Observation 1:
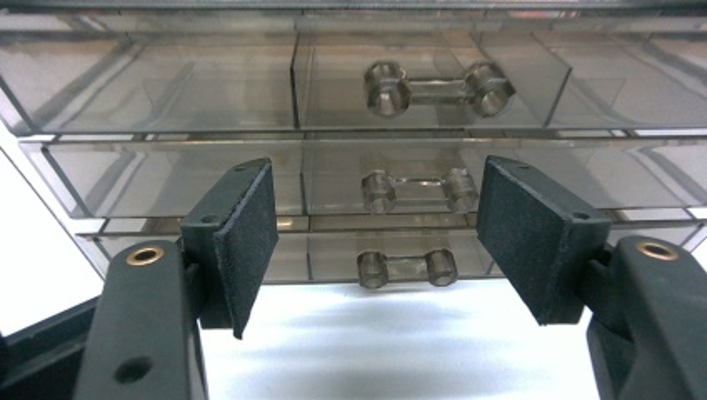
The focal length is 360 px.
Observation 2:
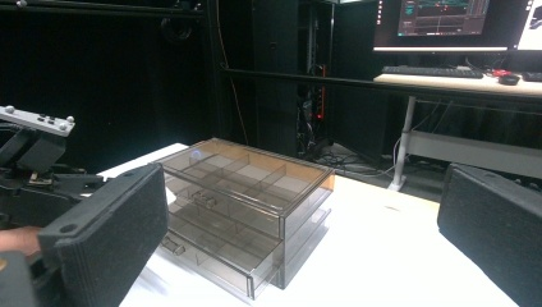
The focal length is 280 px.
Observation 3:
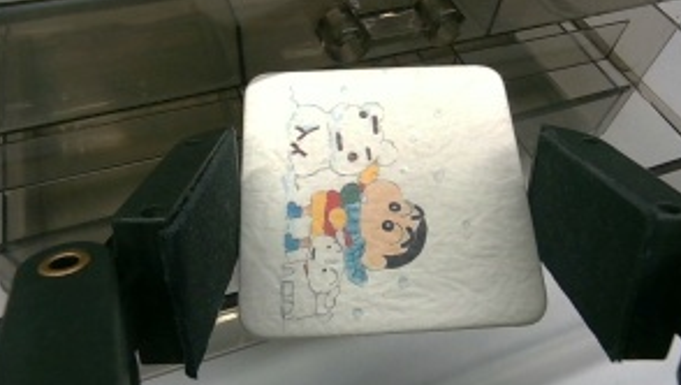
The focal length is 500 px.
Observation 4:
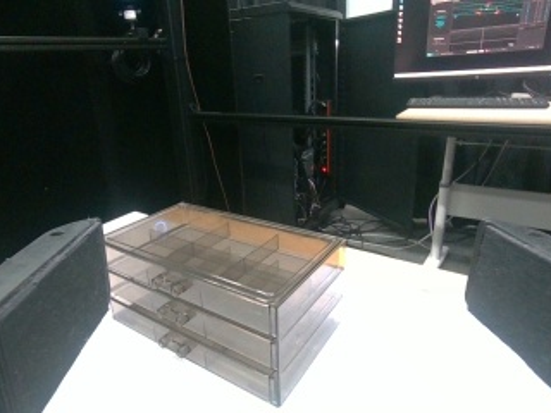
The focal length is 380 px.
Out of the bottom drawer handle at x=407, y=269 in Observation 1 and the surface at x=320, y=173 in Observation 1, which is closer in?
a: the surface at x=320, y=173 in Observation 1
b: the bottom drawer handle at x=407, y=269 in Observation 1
a
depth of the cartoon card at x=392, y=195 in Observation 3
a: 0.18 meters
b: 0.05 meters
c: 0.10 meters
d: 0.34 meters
c
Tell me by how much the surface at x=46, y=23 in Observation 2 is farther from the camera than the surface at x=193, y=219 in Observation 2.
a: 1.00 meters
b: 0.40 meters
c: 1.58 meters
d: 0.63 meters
d
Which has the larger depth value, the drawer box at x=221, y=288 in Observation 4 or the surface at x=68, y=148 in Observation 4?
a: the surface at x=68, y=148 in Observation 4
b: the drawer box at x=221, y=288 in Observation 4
a
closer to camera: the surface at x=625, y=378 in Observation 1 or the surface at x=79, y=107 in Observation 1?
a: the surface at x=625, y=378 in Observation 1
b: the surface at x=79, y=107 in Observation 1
a
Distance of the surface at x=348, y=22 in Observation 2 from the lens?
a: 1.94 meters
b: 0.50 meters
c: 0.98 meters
a
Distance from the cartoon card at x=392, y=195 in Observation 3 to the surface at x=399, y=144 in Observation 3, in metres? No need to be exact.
0.01 meters.
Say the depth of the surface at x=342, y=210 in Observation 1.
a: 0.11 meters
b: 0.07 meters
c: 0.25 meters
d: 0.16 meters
a
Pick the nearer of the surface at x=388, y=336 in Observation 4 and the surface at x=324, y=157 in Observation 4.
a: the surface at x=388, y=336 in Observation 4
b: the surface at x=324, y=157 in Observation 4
a
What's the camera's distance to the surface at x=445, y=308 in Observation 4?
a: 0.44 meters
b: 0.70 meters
a
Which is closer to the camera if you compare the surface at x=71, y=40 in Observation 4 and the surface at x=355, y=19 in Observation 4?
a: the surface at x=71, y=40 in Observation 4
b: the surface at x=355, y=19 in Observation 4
a
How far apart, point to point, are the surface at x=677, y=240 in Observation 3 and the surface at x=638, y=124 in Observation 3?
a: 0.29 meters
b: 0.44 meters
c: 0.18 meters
c
